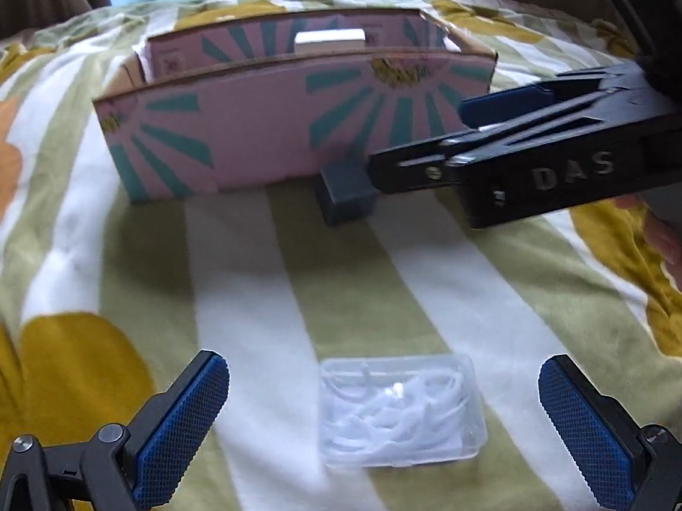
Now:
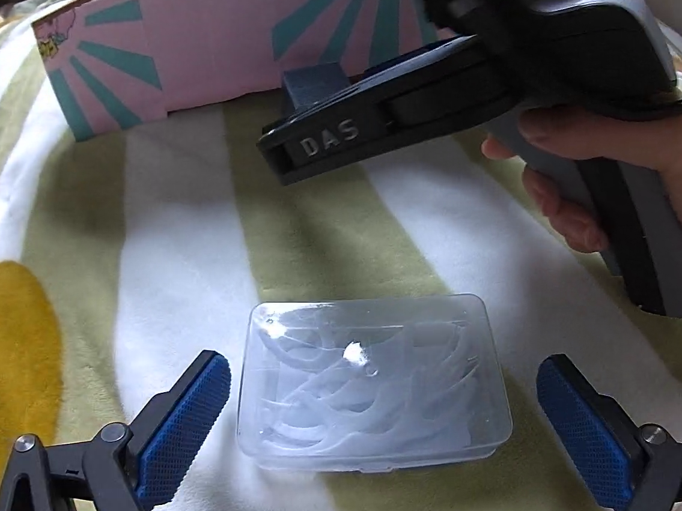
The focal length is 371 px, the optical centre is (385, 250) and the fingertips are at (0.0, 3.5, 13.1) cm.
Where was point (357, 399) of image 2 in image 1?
[389, 420]
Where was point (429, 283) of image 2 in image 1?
[435, 341]
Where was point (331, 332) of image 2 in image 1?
[371, 377]
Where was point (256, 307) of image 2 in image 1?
[317, 359]
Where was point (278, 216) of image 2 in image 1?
[322, 287]
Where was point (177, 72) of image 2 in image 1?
[228, 156]
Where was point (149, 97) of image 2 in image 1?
[203, 175]
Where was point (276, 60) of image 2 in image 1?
[312, 151]
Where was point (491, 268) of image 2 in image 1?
[480, 329]
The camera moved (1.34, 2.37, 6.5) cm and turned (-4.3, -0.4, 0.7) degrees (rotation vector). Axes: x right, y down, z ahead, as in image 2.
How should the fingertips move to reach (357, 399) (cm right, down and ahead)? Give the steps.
Match in image 1: (389, 420)
Lens distortion: too large to triangulate
Estimated depth ≈ 11.3 cm
Right of the camera ≈ -0.9 cm
Down from the camera ≈ 4.8 cm
From the fingertips = (right, down, depth) − fingertips = (-0.9, 4.8, 11.3) − (0.0, 3.5, 13.1) = (-0.9, 1.3, -1.8) cm
Would the fingertips close on that exact spot? yes
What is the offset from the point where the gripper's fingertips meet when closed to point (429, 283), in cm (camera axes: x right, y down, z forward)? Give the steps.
Match in image 1: (435, 341)
Lens distortion: too large to triangulate
Estimated depth ≈ 15.5 cm
Right of the camera = (x − centre x) × depth / focal length = (429 − 385) × 15.5 / 371 = 1.8 cm
Down from the camera = (y − centre y) × depth / focal length = (283 − 250) × 15.5 / 371 = 1.4 cm
From the fingertips = (right, down, depth) − fingertips = (1.8, 1.4, 15.5) − (0.0, 3.5, 13.1) = (1.8, -2.1, 2.4) cm
Would the fingertips close on that exact spot? no
